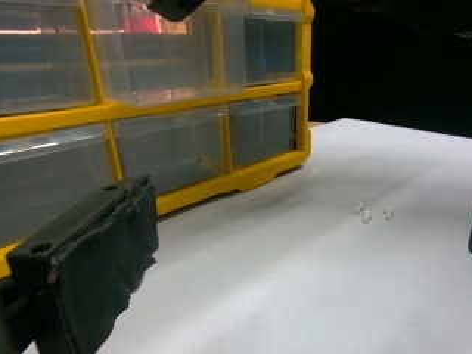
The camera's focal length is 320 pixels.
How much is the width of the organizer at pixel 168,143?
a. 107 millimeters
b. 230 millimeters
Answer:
a
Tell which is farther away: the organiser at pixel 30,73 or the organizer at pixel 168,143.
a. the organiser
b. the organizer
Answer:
b
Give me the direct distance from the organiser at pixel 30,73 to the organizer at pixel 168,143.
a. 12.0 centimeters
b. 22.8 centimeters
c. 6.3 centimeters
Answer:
a
